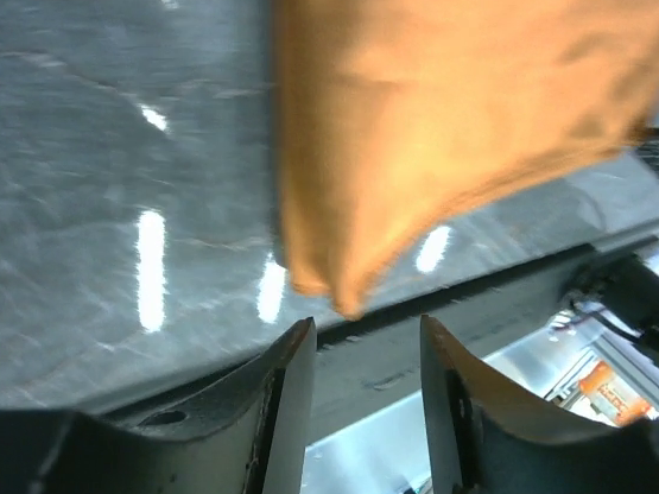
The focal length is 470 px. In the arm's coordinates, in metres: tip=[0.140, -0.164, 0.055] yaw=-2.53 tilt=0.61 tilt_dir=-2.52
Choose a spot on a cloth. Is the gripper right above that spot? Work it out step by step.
Cloth: pixel (437, 97)
Spot straight below the gripper: (297, 242)
Offset right in the picture ≈ 0.062 m
Offset up in the picture ≈ 0.038 m
Picture right, in the arm's axes = (cos(yaw), sin(yaw)) = (cos(-2.53), sin(-2.53)) = (-0.819, -0.574)
Picture up, in the arm's axes = (-sin(yaw), cos(yaw)) = (0.574, -0.819)
Move = offset right × picture right + offset up × picture up = 0.062 × (-0.819, -0.574) + 0.038 × (0.574, -0.819) = (-0.029, -0.067) m
New position = tip + move = (0.140, -0.164) + (-0.029, -0.067) = (0.111, -0.231) m
Distance to move = √((-0.029)² + (-0.067)²) = 0.073 m
Lined up (within 0.02 m)? 0.073 ≥ 0.02, so no
